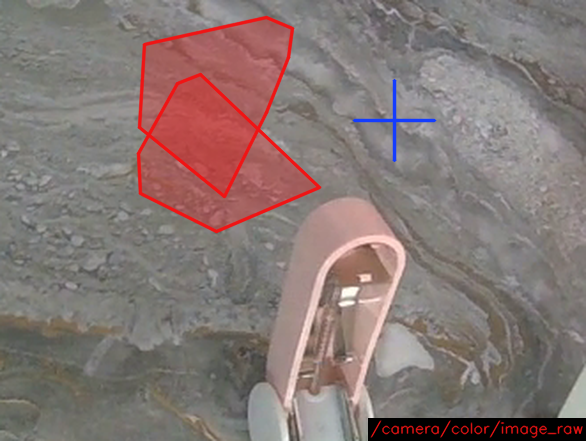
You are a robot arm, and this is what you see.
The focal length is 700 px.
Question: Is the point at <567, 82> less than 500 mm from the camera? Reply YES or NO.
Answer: YES

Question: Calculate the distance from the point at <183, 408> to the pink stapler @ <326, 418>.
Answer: approximately 40 mm

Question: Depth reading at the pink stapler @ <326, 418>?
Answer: approximately 184 mm

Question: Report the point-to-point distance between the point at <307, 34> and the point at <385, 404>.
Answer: approximately 139 mm

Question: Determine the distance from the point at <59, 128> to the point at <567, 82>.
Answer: approximately 217 mm

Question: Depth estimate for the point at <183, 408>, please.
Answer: approximately 194 mm

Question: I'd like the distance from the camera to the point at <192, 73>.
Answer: approximately 241 mm

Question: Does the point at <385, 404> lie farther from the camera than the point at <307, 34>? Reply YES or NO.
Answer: NO

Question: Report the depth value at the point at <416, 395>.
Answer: approximately 219 mm

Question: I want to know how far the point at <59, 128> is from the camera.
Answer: approximately 218 mm

